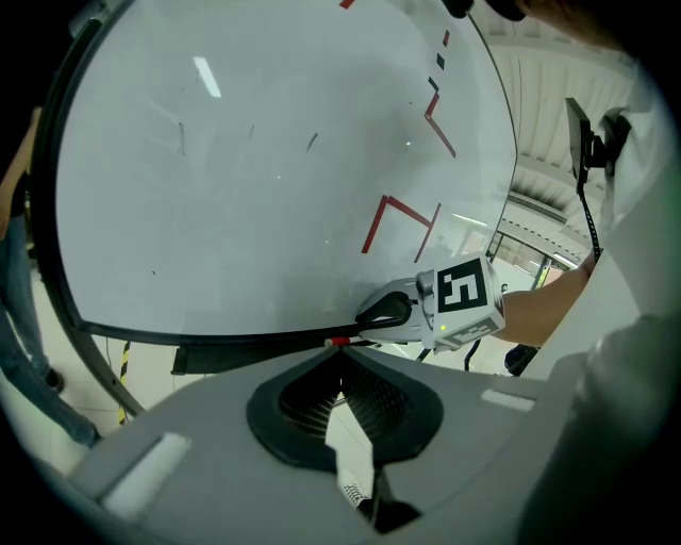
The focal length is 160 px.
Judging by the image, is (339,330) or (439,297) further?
(339,330)

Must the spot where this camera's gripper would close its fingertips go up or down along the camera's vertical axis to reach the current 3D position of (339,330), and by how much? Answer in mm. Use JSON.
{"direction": "down", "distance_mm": 51}

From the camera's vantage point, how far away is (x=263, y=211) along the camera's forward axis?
133 mm

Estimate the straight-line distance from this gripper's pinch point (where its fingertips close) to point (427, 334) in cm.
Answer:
11.4

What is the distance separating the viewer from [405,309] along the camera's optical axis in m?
0.21

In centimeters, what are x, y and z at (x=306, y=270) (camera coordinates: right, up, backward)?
(-4.0, -0.1, -18.6)

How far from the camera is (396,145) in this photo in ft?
0.54

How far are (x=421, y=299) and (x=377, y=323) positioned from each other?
0.253 ft

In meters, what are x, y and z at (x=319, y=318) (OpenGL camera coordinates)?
(-0.032, -0.073, -0.235)

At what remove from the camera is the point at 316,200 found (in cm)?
15.4

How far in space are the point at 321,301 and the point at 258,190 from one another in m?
0.16

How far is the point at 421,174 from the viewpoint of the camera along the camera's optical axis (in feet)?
0.68

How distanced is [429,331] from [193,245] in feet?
0.85

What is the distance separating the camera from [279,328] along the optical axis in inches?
8.02

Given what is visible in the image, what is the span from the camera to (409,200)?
21.8cm

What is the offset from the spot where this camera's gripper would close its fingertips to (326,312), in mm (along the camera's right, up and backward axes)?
(-31, -10, -126)

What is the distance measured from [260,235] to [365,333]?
196 millimetres

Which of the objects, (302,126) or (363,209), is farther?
(363,209)

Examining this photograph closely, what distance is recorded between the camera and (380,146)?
0.16 m

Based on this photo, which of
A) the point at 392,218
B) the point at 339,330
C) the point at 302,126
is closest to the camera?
the point at 302,126

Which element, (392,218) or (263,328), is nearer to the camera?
(263,328)

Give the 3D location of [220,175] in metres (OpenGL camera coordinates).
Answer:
(-0.097, 0.077, -0.101)

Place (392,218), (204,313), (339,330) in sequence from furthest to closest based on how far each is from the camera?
(339,330)
(392,218)
(204,313)

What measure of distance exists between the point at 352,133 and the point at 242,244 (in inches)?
6.17

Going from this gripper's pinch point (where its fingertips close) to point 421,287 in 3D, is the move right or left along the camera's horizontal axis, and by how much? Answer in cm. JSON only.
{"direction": "right", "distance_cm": 9.1}

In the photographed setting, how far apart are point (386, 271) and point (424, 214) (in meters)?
0.12

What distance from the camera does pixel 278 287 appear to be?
0.18 metres
